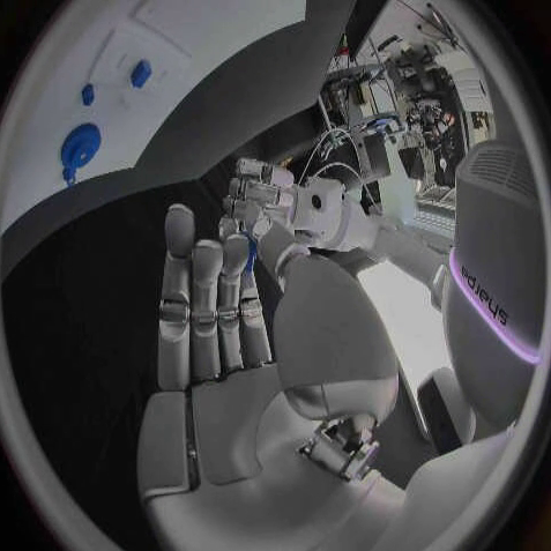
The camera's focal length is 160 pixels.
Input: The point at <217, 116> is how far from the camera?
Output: 28.6 centimeters
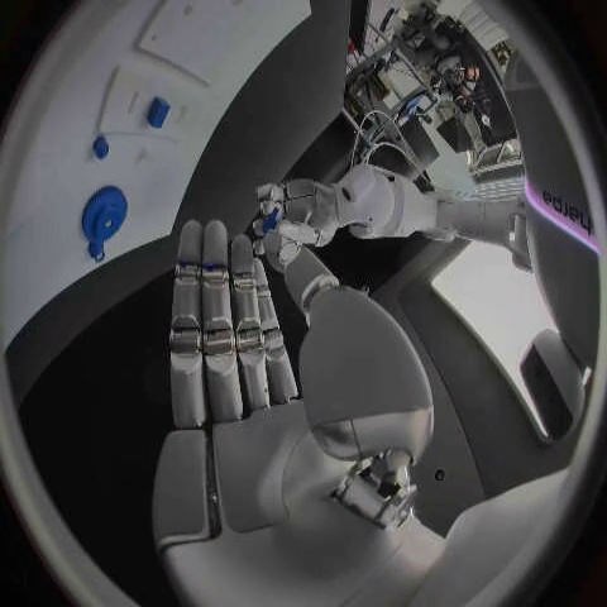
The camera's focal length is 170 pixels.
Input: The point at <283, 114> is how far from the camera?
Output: 28.7 centimeters
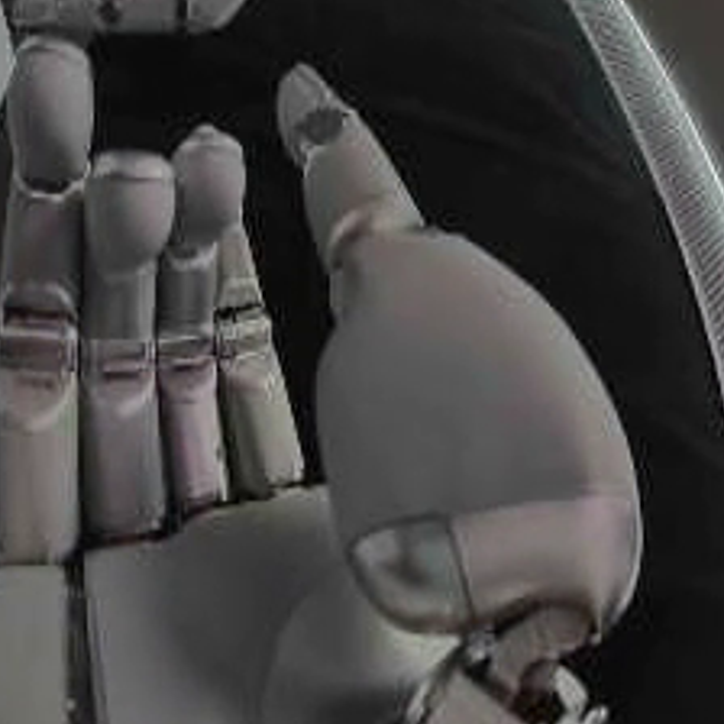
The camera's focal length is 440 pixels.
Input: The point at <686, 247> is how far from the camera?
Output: 131.5 centimeters
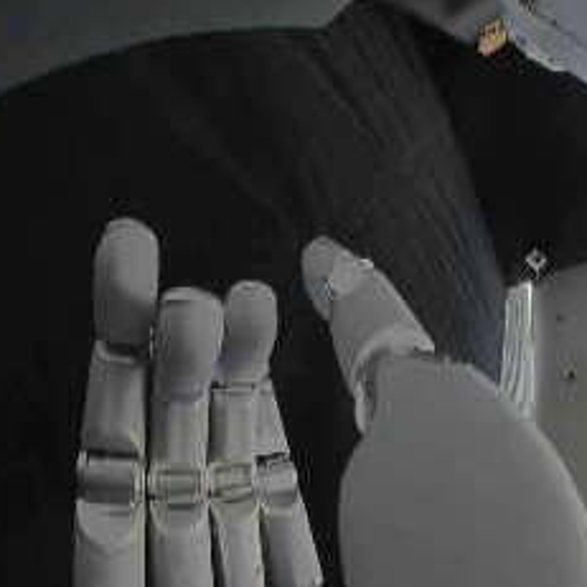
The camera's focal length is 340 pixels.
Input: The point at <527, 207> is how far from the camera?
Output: 259.4 centimeters
